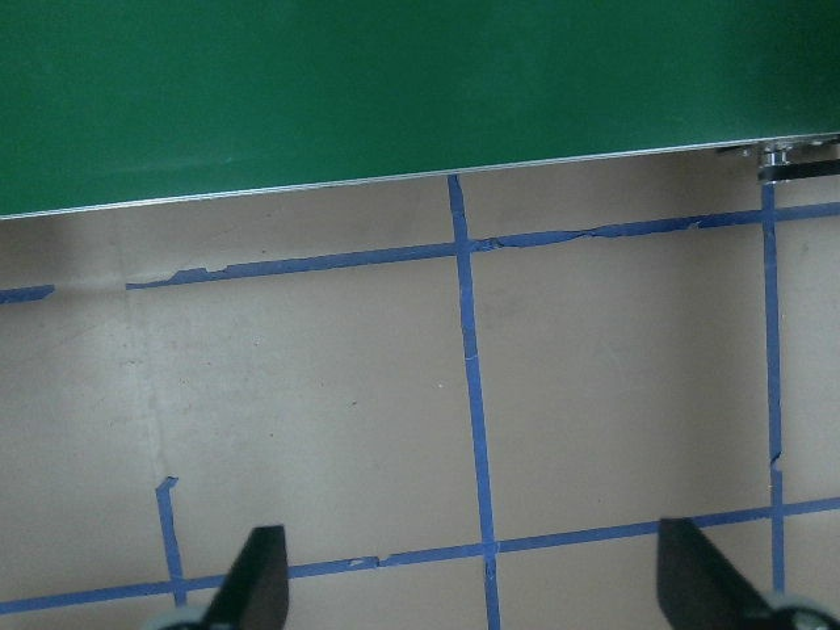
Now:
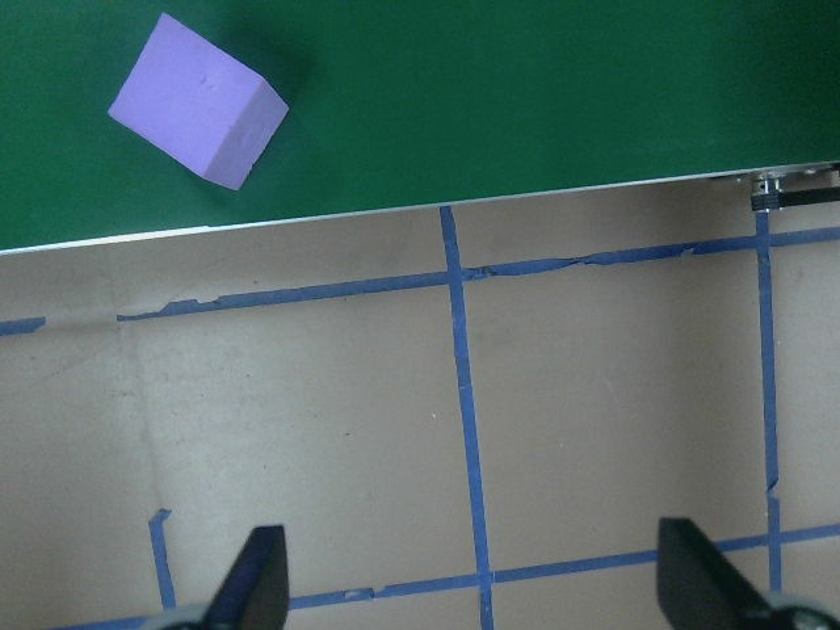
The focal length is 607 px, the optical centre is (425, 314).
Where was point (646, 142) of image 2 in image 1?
[655, 110]
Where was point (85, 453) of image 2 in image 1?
[94, 420]
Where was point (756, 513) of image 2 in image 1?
[759, 485]
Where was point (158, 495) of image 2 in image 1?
[165, 462]
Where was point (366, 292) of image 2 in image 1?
[374, 261]
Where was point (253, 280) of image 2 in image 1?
[262, 249]
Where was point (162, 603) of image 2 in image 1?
[168, 570]
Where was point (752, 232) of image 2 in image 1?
[758, 206]
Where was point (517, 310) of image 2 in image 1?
[524, 281]
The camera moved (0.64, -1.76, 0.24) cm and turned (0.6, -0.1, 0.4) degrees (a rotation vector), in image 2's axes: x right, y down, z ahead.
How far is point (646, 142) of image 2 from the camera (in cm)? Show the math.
In image 1: (655, 110)
Lens distortion: small
Corrected for the turn = (655, 110) rotated by (-0.6, 0.1, -0.4) degrees = (654, 115)
Parallax in y = 115 − 142 = -27 px
Pixels from centre = 115 − 314 = -199 px
Depth = (focal length × move down − pixels from centre × move ahead) / parallax = (607 × (-1.76) − (-199) × 0.24) / (-27) = (-1068.32 − (-47.76)) / (-27) = -1020.56 / (-27) = 37.8 cm
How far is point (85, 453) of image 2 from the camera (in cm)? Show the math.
In image 1: (94, 420)
Lens distortion: small
Corrected for the turn = (94, 420) rotated by (-0.6, 0.1, -0.4) degrees = (96, 429)
Parallax in y = 429 − 453 = -24 px
Pixels from centre = 429 − 314 = 115 px
Depth = (focal length × move down − pixels from centre × move ahead) / parallax = (607 × (-1.76) − 115 × 0.24) / (-24) = (-1068.32 − 27.6) / (-24) = -1095.92 / (-24) = 45.7 cm
